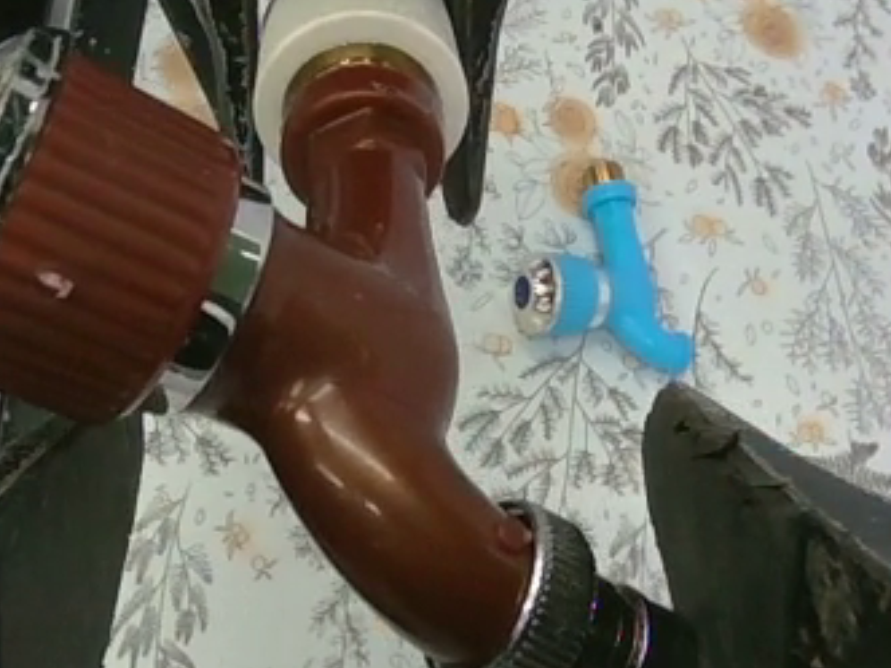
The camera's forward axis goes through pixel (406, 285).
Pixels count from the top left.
Could you estimate how far the blue faucet is from the gripper's fingertips in each direction? Please give signed x, y, z in cm, where the axes are x right, y down, z forward.
Answer:
(7.1, -1.3, 31.7)
